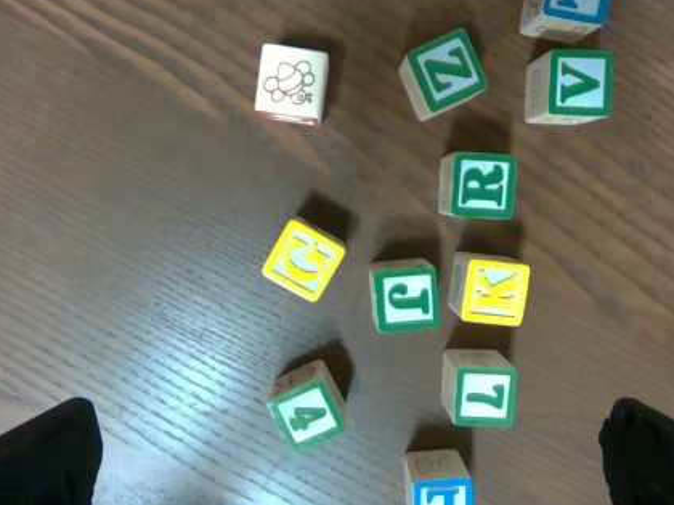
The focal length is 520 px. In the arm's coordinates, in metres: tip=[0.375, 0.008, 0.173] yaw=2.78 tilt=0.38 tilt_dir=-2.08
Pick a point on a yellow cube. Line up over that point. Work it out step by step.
Yellow cube: at (305, 255)
Where the gripper would land: (326, 291)
Gap right in the picture ~ -0.010 m
Gap up in the picture ~ 0.018 m
Picture right, in the arm's axes = (cos(yaw), sin(yaw)) = (cos(2.78), sin(2.78)) = (-0.935, 0.354)
Picture up, in the arm's axes = (-sin(yaw), cos(yaw)) = (-0.354, -0.935)
Move = gap right * picture right + gap up * picture up = -0.010 * (-0.935, 0.354) + 0.018 * (-0.354, -0.935) = (0.003, -0.020) m
Goal = tip + move = (0.375, 0.008) + (0.003, -0.020) = (0.378, -0.012) m
Distance to move = sqrt(0.003**2 + (-0.020)**2) = 0.02022 m
Already lined up (within 0.02 m)? 0.02022 >= 0.02, so no
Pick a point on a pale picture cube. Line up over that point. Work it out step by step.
Pale picture cube: at (296, 68)
Where the gripper would land: (326, 291)
Gap right in the picture ~ -0.015 m
Gap up in the picture ~ 0.104 m
Picture right, in the arm's axes = (cos(yaw), sin(yaw)) = (cos(2.78), sin(2.78)) = (-0.935, 0.354)
Picture up, in the arm's axes = (-sin(yaw), cos(yaw)) = (-0.354, -0.935)
Move = gap right * picture right + gap up * picture up = -0.015 * (-0.935, 0.354) + 0.104 * (-0.354, -0.935) = (-0.023, -0.103) m
Goal = tip + move = (0.375, 0.008) + (-0.023, -0.103) = (0.352, -0.095) m
Distance to move = sqrt((-0.023)**2 + (-0.103)**2) = 0.106 m
Already lined up (within 0.02 m)? 0.106 >= 0.02, so no
